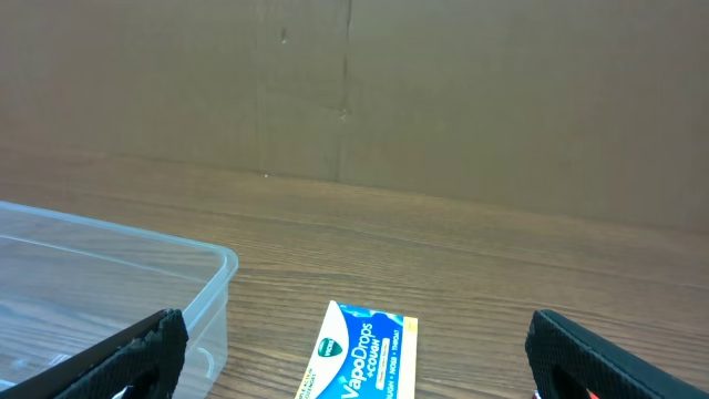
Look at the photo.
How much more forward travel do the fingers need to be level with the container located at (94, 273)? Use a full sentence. The approach-axis offset between the TCP and the container located at (94, 273) is 18.3 centimetres.
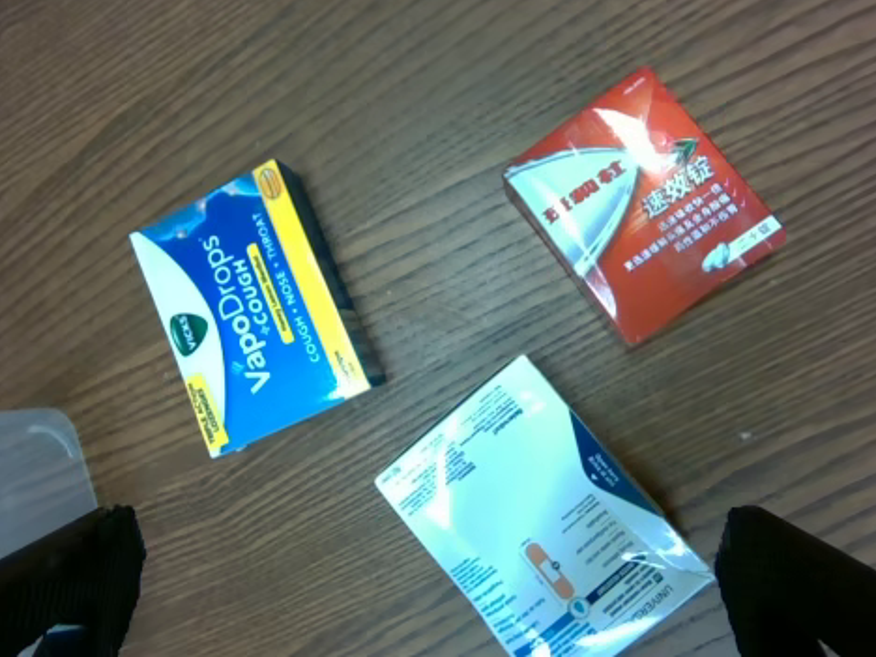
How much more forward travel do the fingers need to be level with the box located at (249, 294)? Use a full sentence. The approach-axis offset between the TCP and the box located at (249, 294) is 17.6 centimetres.
